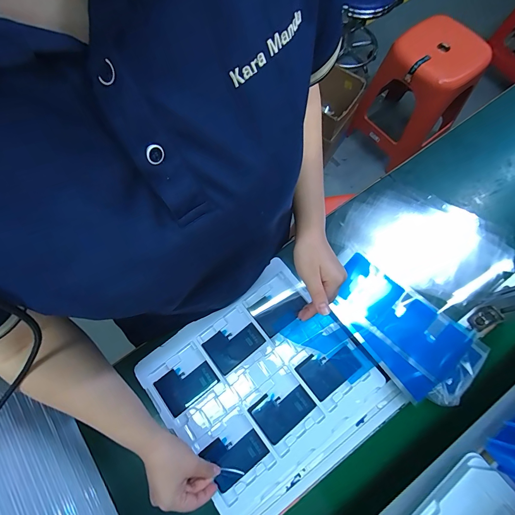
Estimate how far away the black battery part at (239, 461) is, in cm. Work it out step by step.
Opposite edges: (215, 483), (264, 443)
Real span ~ 9.7 cm
Span in the image = sqrt((264 - 215)**2 + (483 - 443)**2) = 63 px
Focal length ~ 310 px
Depth = focal length * real span / span in the image = 310 * 9.7 / 63 = 47.7 cm
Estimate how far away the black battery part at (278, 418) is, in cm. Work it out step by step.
Opposite edges: (260, 428), (304, 389)
Real span ~ 9.6 cm
Span in the image = sqrt((304 - 260)**2 + (428 - 389)**2) = 59 px
Depth = focal length * real span / span in the image = 310 * 9.6 / 59 = 50.4 cm
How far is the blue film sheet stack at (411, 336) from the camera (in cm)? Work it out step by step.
Opposite edges: (339, 290), (453, 373)
Real span ~ 23.8 cm
Span in the image = sqrt((453 - 339)**2 + (373 - 290)**2) = 141 px
Depth = focal length * real span / span in the image = 310 * 23.8 / 141 = 52.3 cm
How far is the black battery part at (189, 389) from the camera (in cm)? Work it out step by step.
Opposite edges: (163, 401), (209, 365)
Real span ~ 9.8 cm
Span in the image = sqrt((209 - 163)**2 + (401 - 365)**2) = 58 px
Depth = focal length * real span / span in the image = 310 * 9.8 / 58 = 52.4 cm
